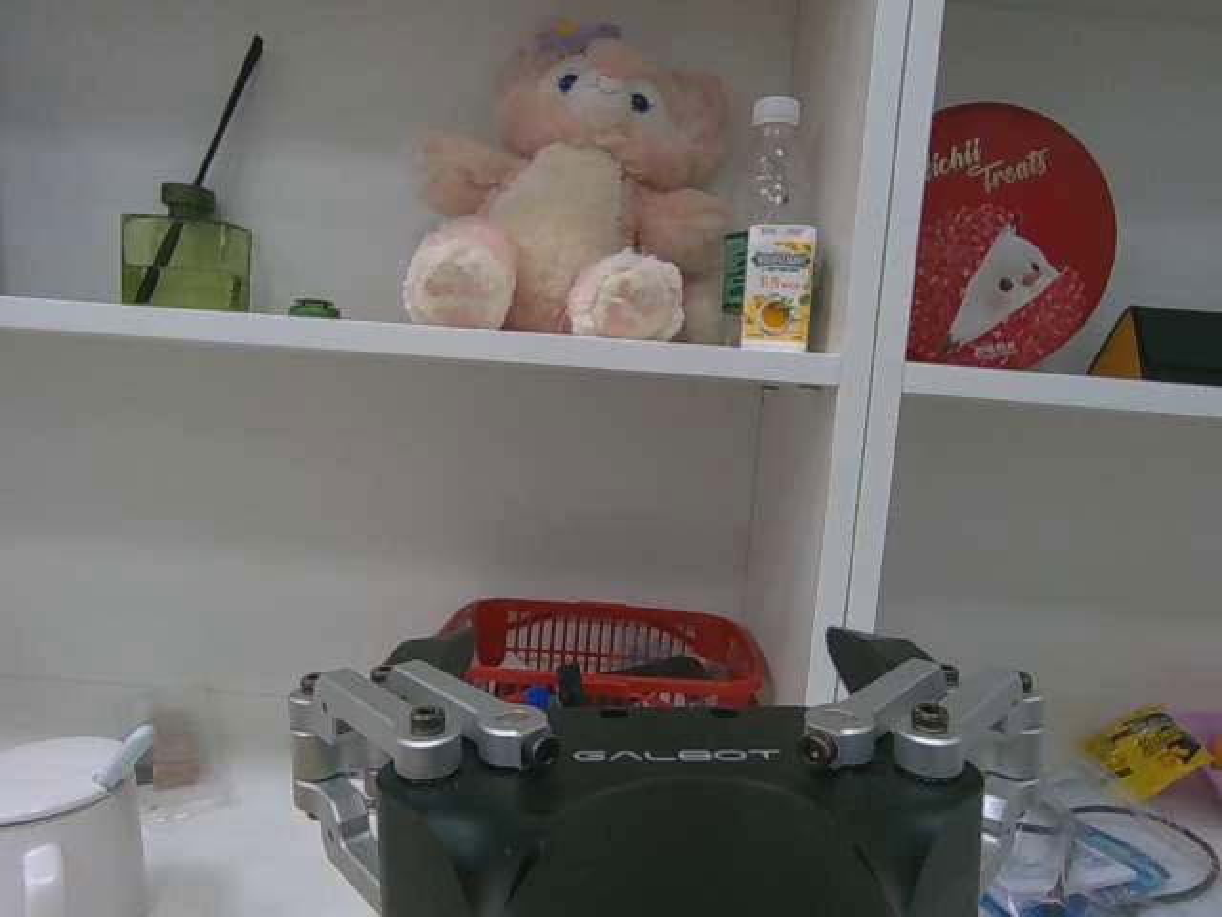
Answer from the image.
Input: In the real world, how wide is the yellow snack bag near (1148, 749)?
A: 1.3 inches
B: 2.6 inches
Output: B
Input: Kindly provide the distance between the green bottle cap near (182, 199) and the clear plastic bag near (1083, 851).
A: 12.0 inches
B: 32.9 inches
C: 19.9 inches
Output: B
